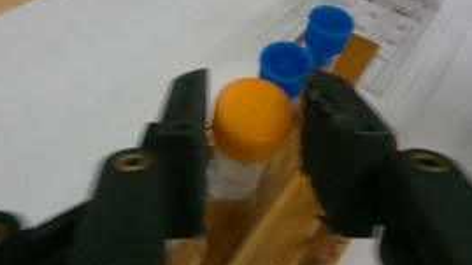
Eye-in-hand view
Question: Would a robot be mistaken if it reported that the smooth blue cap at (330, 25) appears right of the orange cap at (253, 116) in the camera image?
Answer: no

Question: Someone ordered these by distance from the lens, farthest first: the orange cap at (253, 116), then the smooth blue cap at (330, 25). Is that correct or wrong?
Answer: wrong

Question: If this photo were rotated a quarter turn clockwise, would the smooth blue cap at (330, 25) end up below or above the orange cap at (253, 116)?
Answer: below

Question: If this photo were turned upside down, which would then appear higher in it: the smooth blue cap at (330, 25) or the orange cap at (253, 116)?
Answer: the orange cap

